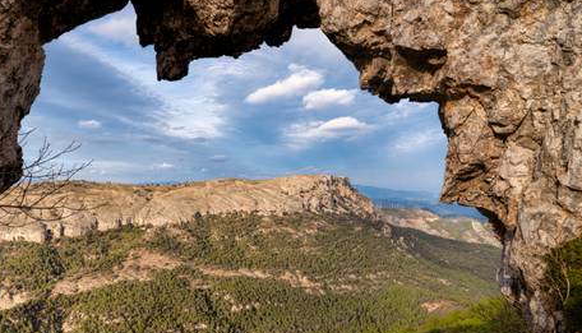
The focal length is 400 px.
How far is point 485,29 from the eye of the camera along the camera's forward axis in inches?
592

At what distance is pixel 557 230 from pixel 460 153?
12.8 ft

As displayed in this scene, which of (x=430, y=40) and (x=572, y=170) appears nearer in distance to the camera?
(x=572, y=170)

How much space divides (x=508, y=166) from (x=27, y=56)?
57.8 feet

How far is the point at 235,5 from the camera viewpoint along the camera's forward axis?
1698 centimetres

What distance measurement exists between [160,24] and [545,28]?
639 inches

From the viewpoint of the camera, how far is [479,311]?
44336 mm

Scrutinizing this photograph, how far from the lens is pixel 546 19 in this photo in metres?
14.2

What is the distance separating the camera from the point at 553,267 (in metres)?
13.6

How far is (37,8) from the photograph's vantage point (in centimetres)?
1309

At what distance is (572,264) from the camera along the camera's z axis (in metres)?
13.2

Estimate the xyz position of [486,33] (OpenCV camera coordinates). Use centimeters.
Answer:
(669, -471, 1501)

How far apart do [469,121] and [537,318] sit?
6.82 m

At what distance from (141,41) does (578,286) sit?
68.6 ft

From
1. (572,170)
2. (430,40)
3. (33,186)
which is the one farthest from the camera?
(430,40)

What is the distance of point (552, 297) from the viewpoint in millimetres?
13611

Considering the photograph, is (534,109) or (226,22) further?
(226,22)

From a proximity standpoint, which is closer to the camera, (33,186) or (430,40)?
(33,186)

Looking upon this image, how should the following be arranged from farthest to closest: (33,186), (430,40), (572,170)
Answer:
(430,40) > (572,170) > (33,186)

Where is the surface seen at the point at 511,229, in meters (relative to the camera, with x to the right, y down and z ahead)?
(7.51, 2.13, 15.51)

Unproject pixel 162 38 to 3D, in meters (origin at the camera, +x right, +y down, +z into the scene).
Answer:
(-6.94, -6.85, 20.29)

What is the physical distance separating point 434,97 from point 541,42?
4101 mm

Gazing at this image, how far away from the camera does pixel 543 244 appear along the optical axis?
13.9 metres
